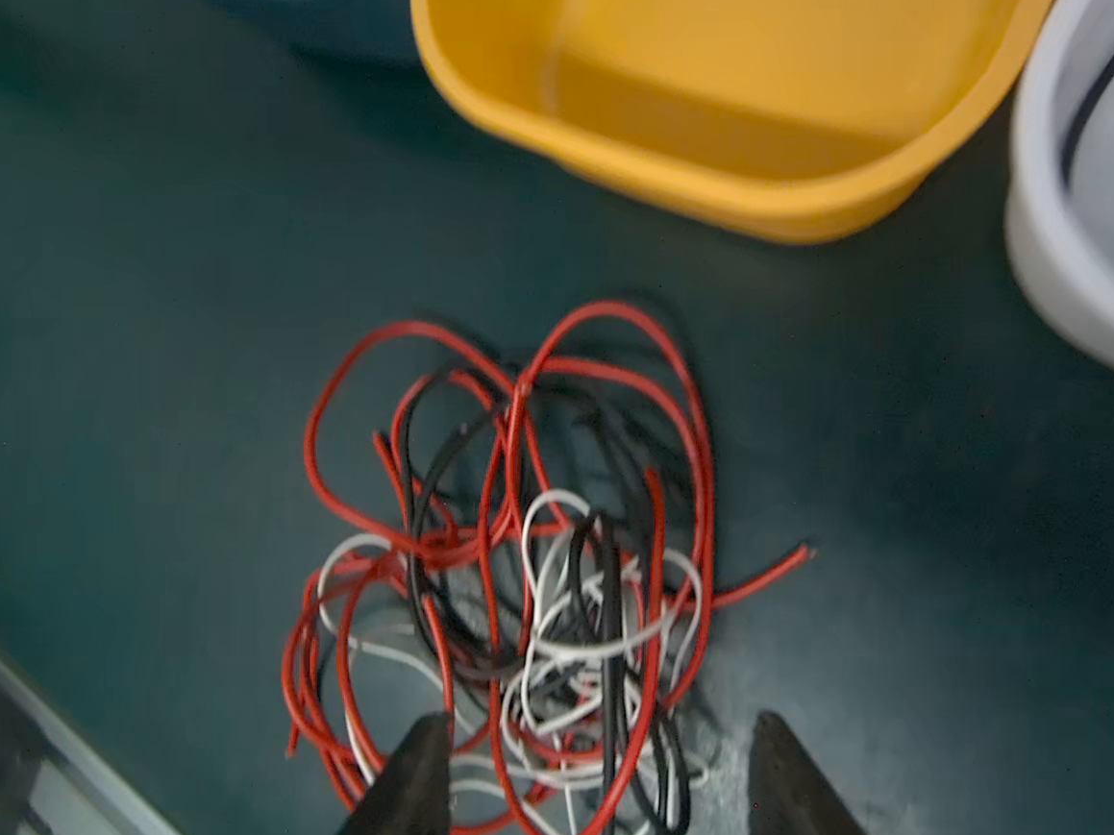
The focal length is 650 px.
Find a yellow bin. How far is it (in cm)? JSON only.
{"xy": [741, 15], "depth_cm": 22.5}
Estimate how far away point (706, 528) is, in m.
0.207
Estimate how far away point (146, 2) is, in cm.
34.2
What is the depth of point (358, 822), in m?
0.072
